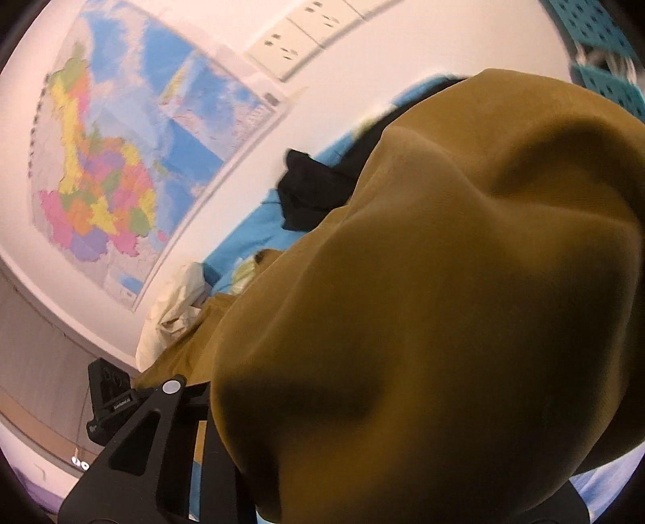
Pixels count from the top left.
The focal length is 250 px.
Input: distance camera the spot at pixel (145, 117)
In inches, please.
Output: The depth is 12.6 in.
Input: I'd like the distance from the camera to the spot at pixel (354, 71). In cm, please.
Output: 30.0 cm.
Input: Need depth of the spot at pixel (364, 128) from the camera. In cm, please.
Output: About 35.0 cm.
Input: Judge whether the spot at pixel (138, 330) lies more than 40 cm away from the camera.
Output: Yes.
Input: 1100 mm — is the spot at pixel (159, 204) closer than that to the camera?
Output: Yes.
